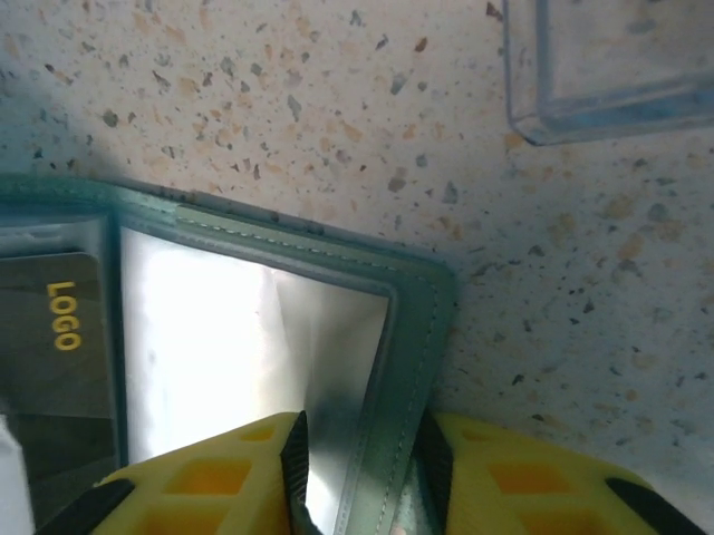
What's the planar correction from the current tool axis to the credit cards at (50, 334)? 69 millimetres to the left; 18 millimetres up
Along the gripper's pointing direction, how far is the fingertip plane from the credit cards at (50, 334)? 11 millimetres
